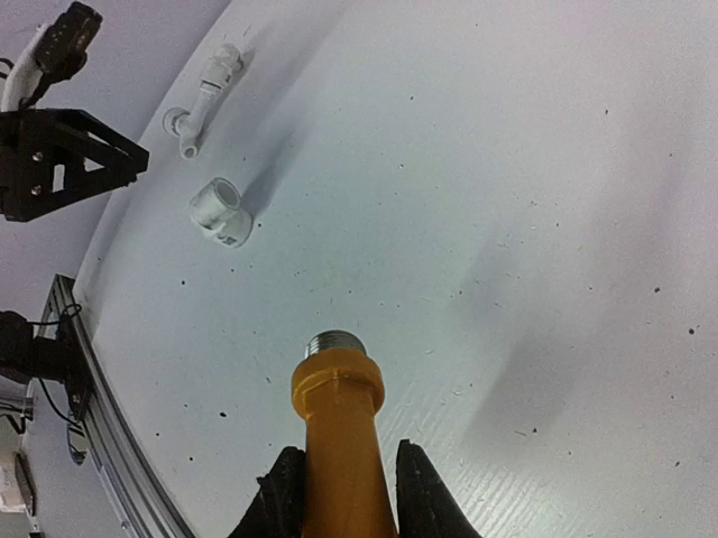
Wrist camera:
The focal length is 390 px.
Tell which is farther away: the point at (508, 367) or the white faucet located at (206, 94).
It would be the white faucet located at (206, 94).
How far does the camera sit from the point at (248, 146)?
Looks like 37.6 cm.
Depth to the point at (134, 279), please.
About 44.3 cm from the camera.
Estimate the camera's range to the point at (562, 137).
It's roughly 20.9 cm from the lens.
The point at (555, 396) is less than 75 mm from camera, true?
no
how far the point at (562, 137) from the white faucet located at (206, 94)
Approximately 39.5 cm.
